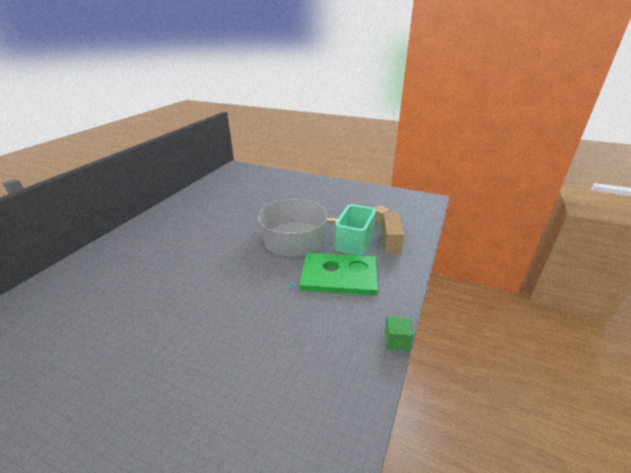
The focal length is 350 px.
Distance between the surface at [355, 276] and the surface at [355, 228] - 117 millimetres
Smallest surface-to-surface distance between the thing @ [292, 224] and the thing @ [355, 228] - 24 millimetres
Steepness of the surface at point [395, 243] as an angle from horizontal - 90°
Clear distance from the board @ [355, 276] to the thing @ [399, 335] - 93 millimetres
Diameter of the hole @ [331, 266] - 36 millimetres
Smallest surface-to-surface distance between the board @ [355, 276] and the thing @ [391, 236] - 41 millimetres
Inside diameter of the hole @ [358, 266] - 42 millimetres
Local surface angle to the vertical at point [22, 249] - 0°
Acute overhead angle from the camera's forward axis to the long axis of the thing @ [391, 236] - 5°
